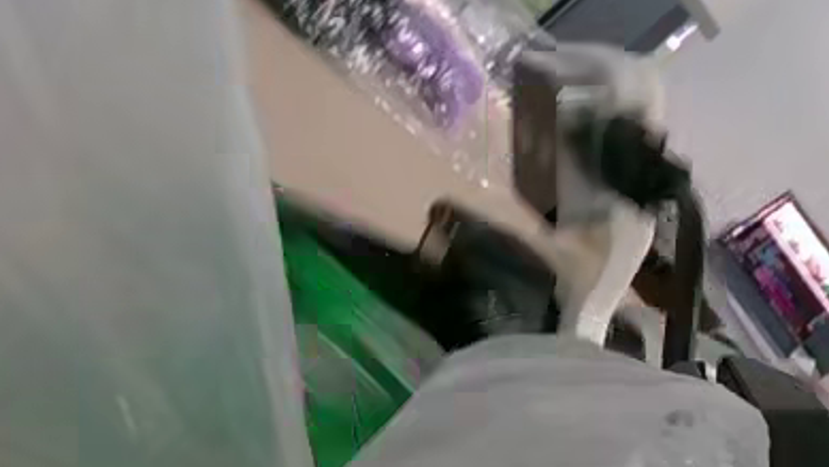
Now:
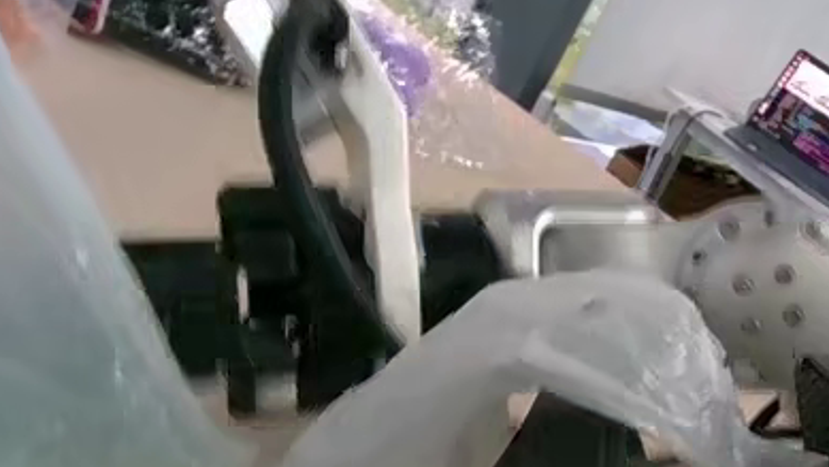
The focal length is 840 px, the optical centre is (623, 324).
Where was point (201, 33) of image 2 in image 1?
out of view
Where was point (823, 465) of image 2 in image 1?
on the gripper
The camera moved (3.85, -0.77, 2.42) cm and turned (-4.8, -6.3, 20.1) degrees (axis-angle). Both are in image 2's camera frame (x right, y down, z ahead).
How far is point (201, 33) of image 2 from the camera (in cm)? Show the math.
In image 1: out of view, so can't triangulate
Depth by eye ≈ 46.1 cm
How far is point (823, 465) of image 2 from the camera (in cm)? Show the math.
In image 1: it moves with the camera, so can't triangulate
Depth by eye ≈ 8.5 cm
